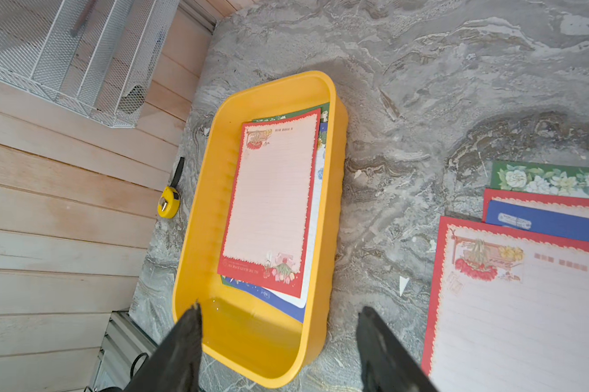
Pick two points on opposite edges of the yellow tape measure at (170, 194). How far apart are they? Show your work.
Real size ≈ 11.5 cm
Edges: (166, 217), (176, 166)
Apparent size = sqrt((176 - 166)^2 + (217 - 166)^2) = 52 px
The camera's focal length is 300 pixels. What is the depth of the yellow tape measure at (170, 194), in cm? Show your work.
Distance = focal length * real size / apparent size = 300 * 11.5 / 52 = 66.3 cm
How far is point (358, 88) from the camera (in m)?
0.433
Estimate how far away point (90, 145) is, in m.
0.627
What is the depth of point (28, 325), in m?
0.563
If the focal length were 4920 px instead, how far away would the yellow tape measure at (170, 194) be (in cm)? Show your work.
Distance = focal length * real size / apparent size = 4920 * 11.5 / 52 = 1088.1 cm
